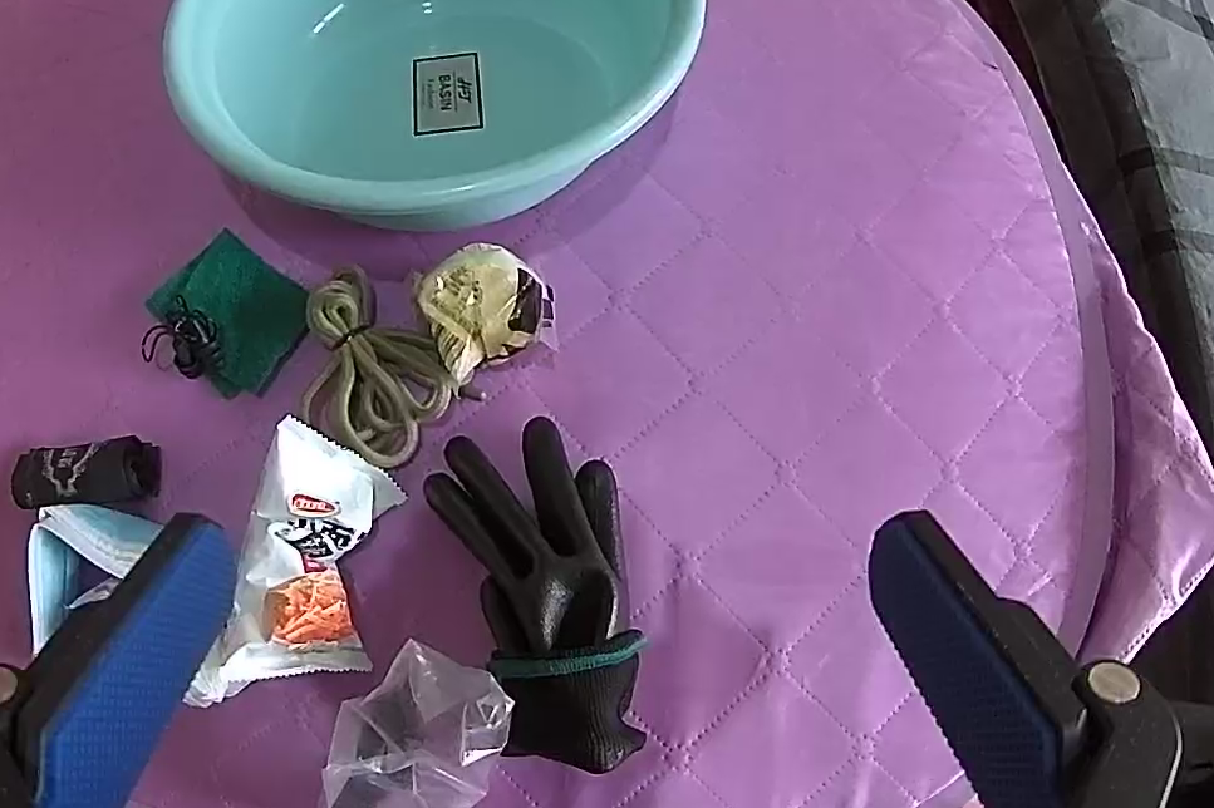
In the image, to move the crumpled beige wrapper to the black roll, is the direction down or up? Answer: down
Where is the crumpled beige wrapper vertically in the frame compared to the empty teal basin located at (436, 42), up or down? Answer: down
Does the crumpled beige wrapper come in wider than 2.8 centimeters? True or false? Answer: true
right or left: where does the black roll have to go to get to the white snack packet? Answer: right
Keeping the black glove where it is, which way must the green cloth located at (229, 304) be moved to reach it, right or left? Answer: right
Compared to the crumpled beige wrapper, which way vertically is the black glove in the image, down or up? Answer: down
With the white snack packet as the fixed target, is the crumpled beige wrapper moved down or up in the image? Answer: down
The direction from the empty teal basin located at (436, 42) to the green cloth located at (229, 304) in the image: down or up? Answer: down
